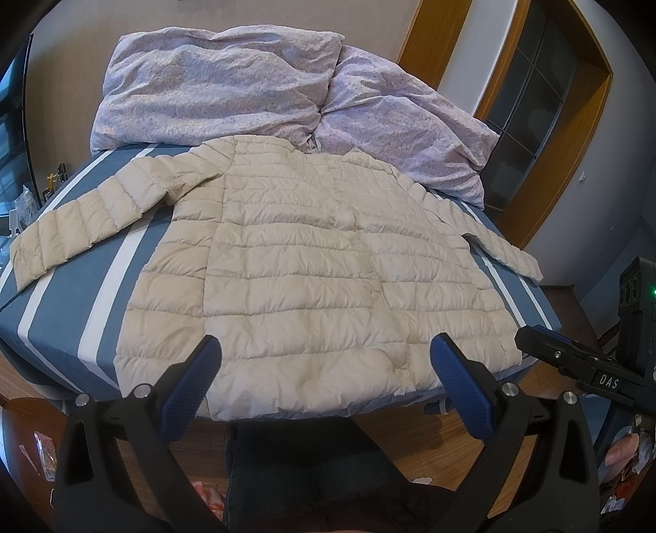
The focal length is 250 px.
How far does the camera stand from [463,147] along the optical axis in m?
0.599

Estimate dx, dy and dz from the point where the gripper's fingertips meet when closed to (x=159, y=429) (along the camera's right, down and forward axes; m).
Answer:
(-0.049, 0.013, -0.080)

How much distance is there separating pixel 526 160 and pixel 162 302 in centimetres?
193.1

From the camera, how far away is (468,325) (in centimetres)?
29.3

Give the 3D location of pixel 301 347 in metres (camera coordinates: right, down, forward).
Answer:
(-0.022, 0.072, 0.217)

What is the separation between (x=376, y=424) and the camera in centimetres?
84.0

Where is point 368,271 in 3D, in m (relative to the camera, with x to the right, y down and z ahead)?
(0.053, 0.006, 0.316)

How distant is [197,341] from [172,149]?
0.500 metres

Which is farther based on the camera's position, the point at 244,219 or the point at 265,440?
the point at 265,440

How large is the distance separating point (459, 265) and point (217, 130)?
0.584m

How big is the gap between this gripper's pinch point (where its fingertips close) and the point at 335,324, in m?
0.115

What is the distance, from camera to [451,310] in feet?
1.022

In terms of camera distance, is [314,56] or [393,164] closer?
[314,56]

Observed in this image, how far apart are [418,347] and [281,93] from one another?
22.87 inches

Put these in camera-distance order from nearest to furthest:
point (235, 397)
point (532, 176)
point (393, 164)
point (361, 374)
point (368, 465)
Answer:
point (235, 397), point (361, 374), point (368, 465), point (393, 164), point (532, 176)

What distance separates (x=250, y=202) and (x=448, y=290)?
31.2 centimetres

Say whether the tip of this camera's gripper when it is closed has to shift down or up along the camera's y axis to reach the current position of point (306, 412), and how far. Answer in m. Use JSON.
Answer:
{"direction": "down", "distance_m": 0.083}

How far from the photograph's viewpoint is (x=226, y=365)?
0.627ft

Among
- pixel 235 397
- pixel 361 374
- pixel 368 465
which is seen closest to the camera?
pixel 235 397

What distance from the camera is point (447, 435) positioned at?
84.1 centimetres

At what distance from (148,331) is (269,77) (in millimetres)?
566

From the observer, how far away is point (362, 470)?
1.029ft

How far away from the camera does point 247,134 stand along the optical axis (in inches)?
20.06

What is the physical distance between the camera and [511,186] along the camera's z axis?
1.332m

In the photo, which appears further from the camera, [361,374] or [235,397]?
[361,374]

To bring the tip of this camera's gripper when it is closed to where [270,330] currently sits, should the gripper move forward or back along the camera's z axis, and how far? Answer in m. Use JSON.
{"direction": "forward", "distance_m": 0.091}

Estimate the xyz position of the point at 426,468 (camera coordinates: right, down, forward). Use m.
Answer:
(0.409, 0.827, 0.722)
